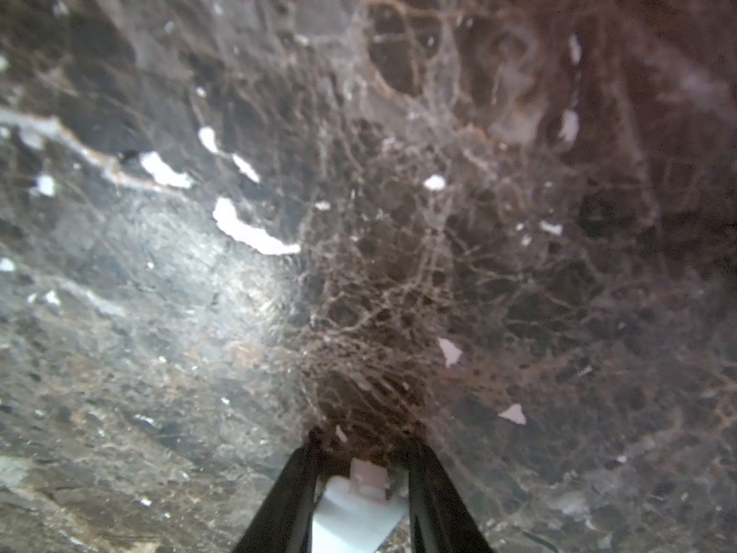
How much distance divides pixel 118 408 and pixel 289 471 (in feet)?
0.18

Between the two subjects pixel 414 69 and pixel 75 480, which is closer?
pixel 414 69

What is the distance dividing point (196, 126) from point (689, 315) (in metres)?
0.12

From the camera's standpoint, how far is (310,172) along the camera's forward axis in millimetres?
69

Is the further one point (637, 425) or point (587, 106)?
point (637, 425)

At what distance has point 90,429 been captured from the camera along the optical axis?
0.298 feet

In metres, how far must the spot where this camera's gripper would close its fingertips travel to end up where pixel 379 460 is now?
0.008

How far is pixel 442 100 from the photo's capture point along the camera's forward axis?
0.07 metres

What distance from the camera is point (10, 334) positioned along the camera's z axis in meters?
0.08

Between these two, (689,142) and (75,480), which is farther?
(75,480)

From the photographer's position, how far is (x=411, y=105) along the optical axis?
65mm

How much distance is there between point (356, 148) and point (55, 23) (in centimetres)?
6.2

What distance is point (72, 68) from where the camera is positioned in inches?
2.46

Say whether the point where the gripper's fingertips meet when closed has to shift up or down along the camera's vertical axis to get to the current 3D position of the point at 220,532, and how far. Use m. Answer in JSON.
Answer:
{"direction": "down", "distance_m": 0.031}

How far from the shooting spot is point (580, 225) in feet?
0.24

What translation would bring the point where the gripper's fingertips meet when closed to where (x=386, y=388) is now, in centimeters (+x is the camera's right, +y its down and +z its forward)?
(0.9, -2.4, -0.6)

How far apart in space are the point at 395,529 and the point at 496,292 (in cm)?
8.5

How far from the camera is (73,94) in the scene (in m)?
0.06

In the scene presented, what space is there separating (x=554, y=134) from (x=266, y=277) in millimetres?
71

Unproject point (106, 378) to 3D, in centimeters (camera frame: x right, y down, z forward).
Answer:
(-7.5, 2.7, 8.5)

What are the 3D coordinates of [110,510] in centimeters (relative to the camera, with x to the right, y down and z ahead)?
(-9.0, 7.6, 10.2)

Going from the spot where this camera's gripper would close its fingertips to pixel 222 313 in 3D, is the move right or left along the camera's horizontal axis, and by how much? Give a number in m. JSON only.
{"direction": "left", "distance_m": 0.034}

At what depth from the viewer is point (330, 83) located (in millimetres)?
64

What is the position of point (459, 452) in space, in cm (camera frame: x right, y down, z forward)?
(2.8, 5.0, 9.4)

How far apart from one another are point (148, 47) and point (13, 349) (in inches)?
3.35
